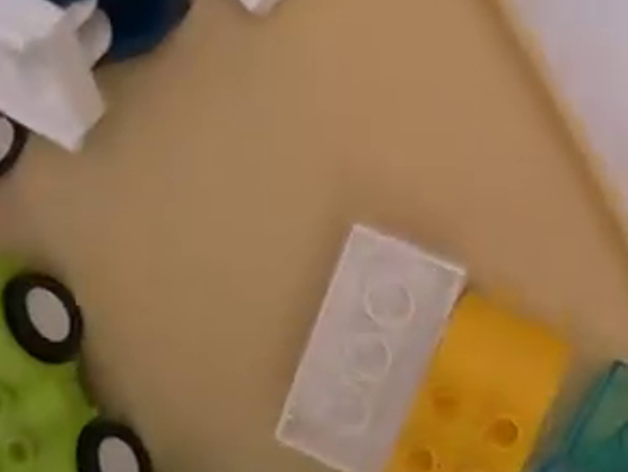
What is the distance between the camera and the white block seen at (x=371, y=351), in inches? 8.8 in
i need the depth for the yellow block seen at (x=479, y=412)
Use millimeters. 205 mm
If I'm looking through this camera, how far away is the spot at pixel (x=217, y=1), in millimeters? 242 mm
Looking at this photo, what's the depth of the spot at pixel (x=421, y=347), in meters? 0.217 m
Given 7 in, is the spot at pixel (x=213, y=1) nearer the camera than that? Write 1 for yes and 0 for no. 0
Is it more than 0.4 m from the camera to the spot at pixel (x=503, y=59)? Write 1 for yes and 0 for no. 0
